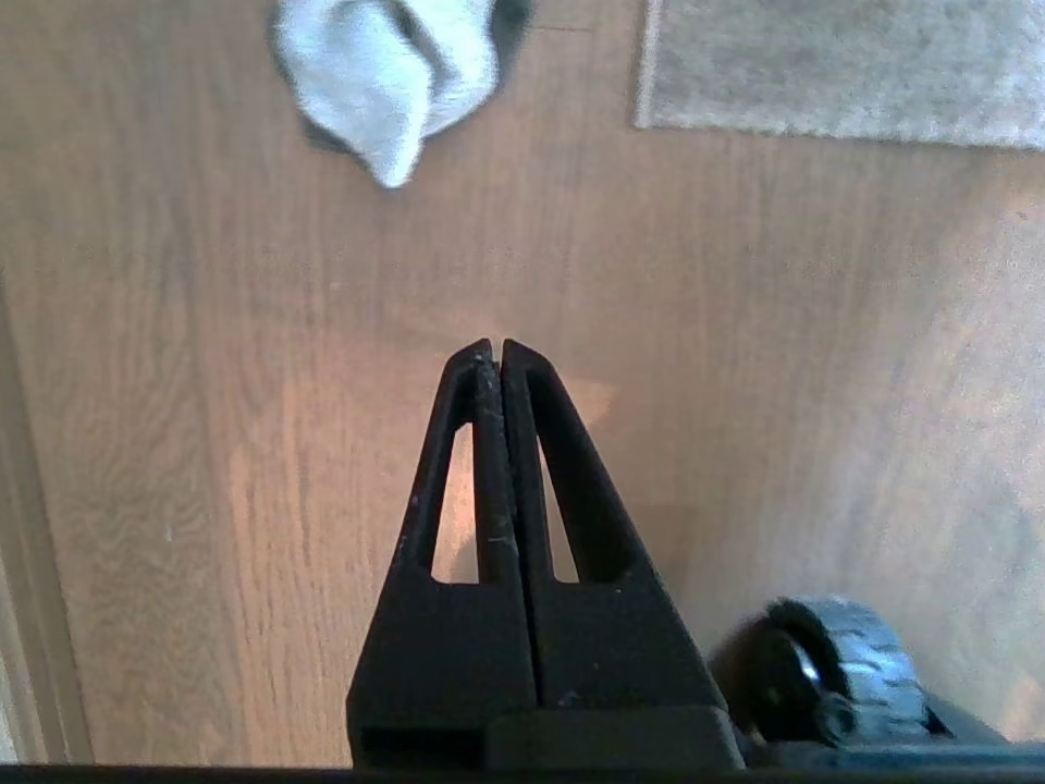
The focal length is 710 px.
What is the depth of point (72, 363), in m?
0.478
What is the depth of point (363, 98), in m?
0.379
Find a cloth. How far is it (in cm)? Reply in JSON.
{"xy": [391, 75], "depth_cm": 36.3}
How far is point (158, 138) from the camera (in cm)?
42.9
